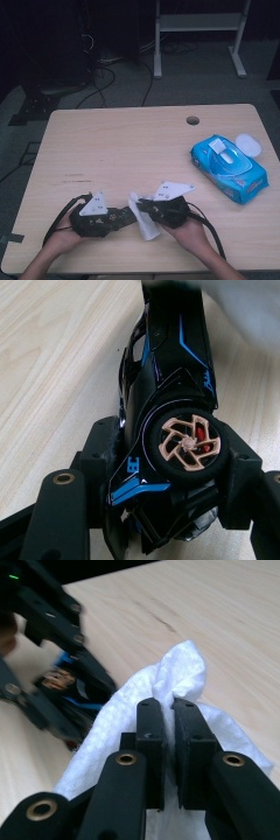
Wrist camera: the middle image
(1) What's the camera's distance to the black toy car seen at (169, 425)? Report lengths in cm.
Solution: 8.0
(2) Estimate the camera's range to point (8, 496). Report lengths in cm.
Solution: 13.0
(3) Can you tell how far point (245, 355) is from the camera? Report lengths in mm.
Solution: 168
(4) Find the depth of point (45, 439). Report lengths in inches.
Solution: 5.7
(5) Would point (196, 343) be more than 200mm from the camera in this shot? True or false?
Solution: False.
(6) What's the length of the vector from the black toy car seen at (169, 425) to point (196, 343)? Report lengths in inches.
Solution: 1.4
